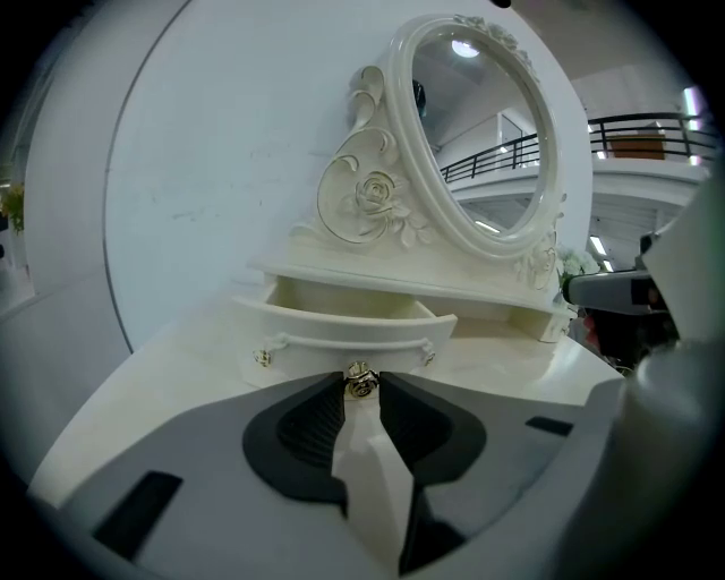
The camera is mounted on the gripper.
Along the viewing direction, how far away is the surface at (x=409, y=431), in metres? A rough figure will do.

Estimated at 0.06 metres.

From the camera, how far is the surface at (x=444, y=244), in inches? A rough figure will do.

Its depth is about 11 inches.

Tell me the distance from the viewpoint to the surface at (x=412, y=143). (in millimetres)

Estimated at 207 millimetres.

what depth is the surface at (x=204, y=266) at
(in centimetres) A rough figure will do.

27 centimetres.

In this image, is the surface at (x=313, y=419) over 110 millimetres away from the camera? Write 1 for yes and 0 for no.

0

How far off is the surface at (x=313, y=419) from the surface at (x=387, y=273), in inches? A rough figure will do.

Best guess: 10 inches.

